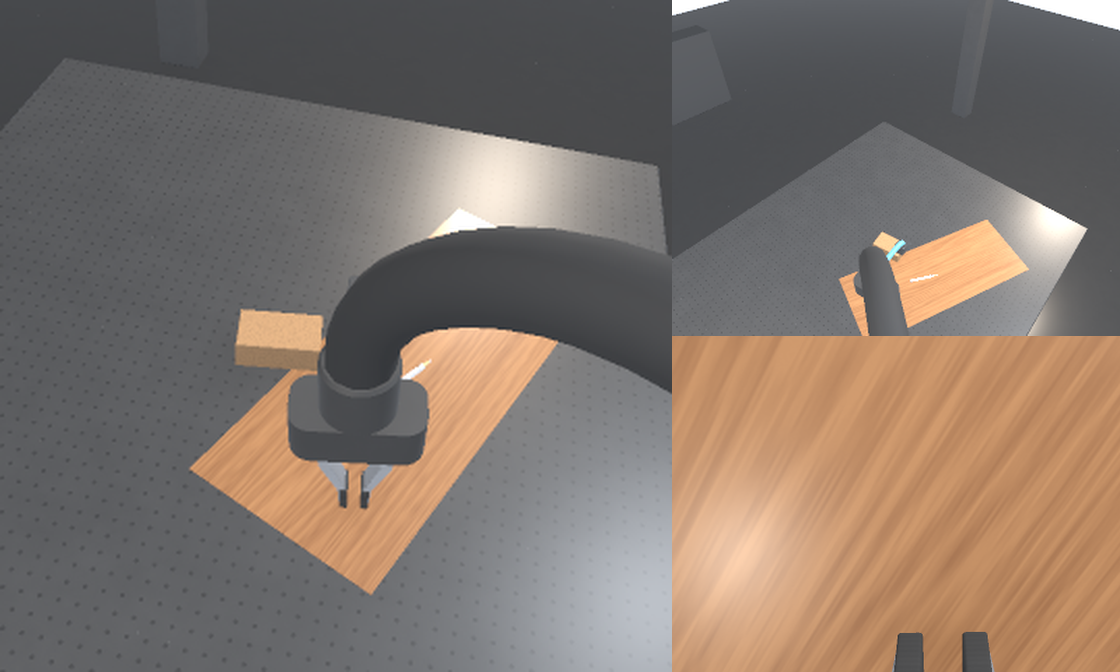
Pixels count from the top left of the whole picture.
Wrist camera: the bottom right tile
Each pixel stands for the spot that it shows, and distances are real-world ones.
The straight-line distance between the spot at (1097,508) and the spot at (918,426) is six centimetres.
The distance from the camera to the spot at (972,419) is fifteen centimetres.
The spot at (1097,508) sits sixteen centimetres from the camera.
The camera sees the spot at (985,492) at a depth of sixteen centimetres.
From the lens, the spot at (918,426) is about fifteen centimetres away.
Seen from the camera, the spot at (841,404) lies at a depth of fifteen centimetres.
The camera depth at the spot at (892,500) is sixteen centimetres.
